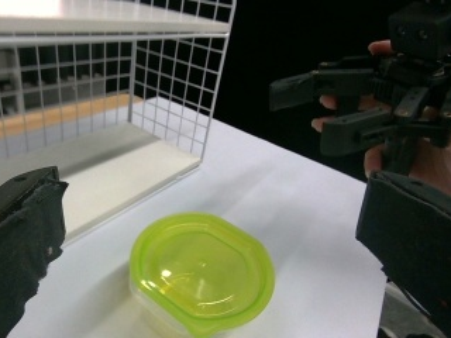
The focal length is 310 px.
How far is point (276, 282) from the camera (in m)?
0.300
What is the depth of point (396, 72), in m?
0.234
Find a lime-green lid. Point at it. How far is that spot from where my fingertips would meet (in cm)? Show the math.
Where the fingertips would meet: at (208, 189), depth ≈ 11.4 cm
Lime-green lid: at (200, 266), depth ≈ 23.3 cm
Ahead = object depth - fingertip depth = 23.3 - 11.4 = 11.9 cm
Right of the fingertips ≈ 0.5 cm
Down from the fingertips ≈ 6.7 cm
Straight-line distance = √(ahead² + right² + down²) = √(11.9² + 0.5² + 6.7²) = 13.7 cm
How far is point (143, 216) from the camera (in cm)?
35.1
